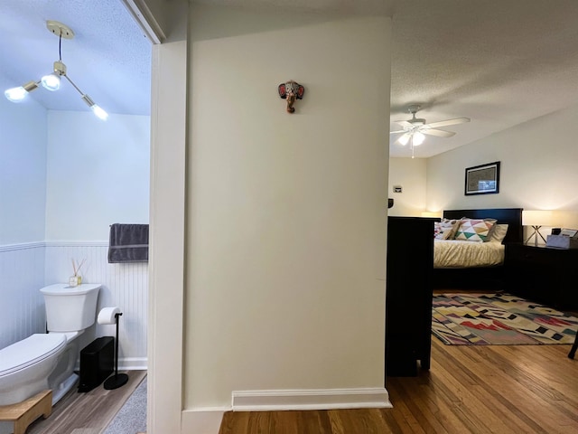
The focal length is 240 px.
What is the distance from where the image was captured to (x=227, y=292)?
51.1 inches

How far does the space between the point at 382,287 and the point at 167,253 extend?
1.18m

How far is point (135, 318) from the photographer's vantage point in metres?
2.22

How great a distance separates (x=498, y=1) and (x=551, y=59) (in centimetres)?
113

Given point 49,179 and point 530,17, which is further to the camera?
point 49,179

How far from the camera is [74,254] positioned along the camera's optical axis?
2.19 metres

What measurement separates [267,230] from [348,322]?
0.68m

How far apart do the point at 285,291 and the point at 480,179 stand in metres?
4.66

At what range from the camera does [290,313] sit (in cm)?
132

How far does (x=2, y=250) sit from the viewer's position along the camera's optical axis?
6.06 ft

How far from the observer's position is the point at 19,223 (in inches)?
76.9

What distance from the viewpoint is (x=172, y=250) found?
1246 millimetres

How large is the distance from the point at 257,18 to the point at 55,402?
3.05 metres

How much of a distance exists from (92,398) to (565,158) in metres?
5.64

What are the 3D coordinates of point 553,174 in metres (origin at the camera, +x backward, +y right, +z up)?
(-3.17, 3.52, 0.56)

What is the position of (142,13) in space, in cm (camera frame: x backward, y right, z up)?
(-107, -66, 91)

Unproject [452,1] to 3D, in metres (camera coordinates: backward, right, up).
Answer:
(-1.35, 0.93, 1.23)

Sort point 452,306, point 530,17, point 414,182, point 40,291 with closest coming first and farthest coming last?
point 530,17 < point 40,291 < point 452,306 < point 414,182

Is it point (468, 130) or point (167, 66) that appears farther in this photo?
point (468, 130)

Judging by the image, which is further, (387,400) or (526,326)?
(526,326)

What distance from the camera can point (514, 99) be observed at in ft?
8.96

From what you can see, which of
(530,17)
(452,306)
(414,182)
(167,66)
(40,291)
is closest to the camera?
(167,66)

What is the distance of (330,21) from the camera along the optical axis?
1308 mm
